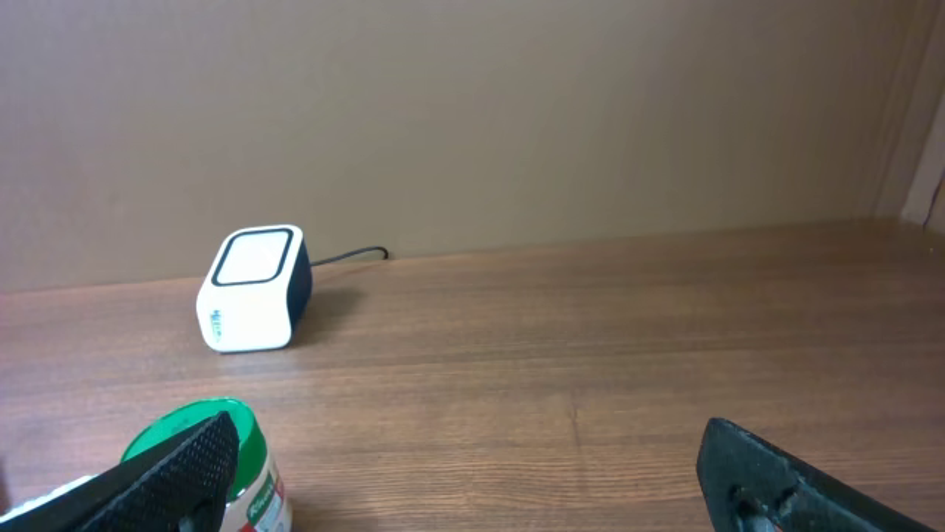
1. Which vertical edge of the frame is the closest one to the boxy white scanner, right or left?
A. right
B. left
B
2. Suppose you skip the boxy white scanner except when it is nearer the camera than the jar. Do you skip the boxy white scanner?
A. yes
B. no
A
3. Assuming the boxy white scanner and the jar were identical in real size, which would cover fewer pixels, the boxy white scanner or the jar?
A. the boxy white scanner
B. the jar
A
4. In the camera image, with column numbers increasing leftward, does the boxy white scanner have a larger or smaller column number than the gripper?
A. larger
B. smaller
A
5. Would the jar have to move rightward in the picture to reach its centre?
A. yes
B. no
A
